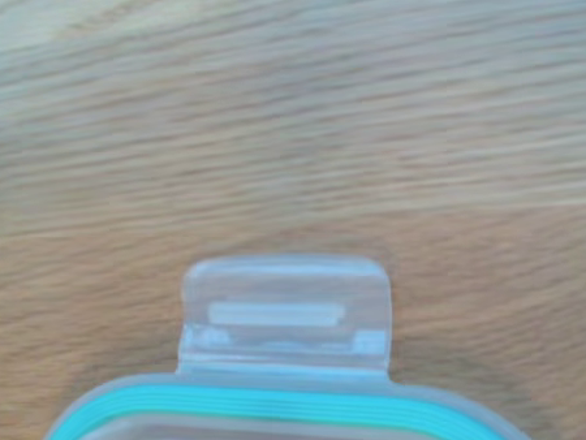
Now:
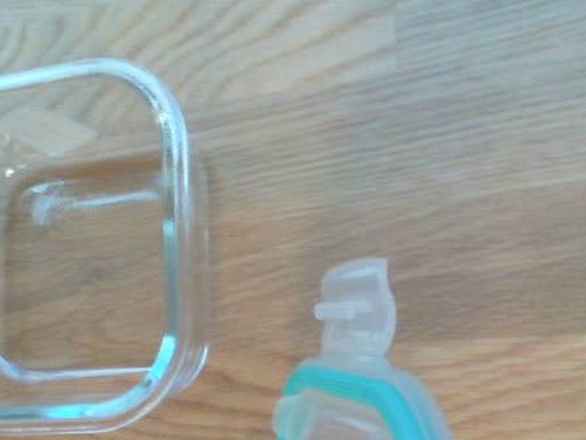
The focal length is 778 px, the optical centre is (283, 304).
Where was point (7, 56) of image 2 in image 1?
out of view
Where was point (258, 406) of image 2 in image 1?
out of view
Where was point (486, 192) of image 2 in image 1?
[322, 215]
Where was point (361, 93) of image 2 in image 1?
[151, 49]
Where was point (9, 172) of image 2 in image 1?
out of view
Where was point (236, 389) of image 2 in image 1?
out of view
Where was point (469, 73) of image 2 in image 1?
[306, 22]
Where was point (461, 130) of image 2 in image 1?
[290, 115]
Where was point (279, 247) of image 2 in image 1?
[31, 284]
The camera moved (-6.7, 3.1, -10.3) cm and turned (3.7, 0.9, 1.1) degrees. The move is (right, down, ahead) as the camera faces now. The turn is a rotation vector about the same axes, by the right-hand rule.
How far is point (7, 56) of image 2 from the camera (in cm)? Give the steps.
Match in image 1: out of view, so can't triangulate
Estimated depth ~ 36.0 cm
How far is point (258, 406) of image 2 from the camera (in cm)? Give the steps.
Match in image 1: out of view, so can't triangulate
Estimated depth ~ 30.0 cm
